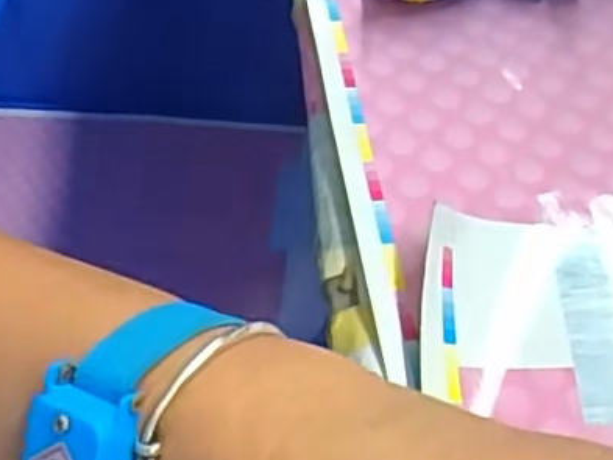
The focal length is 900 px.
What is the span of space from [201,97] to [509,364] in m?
0.674

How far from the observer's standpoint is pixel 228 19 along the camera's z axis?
0.856 metres

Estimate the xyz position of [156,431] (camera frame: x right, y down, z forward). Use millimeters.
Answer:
(-36, 48, 226)

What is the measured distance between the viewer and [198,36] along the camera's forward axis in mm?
878

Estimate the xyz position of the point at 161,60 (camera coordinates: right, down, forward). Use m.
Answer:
(-0.146, -0.172, 0.907)

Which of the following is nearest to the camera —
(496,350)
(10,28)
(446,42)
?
(496,350)

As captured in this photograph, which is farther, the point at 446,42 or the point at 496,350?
the point at 446,42

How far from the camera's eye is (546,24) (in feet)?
1.316

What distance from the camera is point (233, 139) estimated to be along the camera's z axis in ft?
3.120

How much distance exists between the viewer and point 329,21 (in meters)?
0.399

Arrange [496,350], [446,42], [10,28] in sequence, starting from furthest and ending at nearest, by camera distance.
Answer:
[10,28] > [446,42] > [496,350]

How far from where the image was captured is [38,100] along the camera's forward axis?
0.965 m

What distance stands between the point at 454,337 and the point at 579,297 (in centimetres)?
5.0

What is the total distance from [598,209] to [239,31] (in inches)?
22.90

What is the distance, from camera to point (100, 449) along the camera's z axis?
8.68 inches

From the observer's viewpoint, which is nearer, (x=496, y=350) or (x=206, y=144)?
(x=496, y=350)

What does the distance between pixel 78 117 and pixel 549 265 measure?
73.8 cm

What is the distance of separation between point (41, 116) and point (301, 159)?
284mm

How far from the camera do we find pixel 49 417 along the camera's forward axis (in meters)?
0.228

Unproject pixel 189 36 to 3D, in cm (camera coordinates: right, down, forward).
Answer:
(-11.5, -19.0, 87.9)

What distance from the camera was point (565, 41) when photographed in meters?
0.393

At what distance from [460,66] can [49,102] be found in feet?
2.208
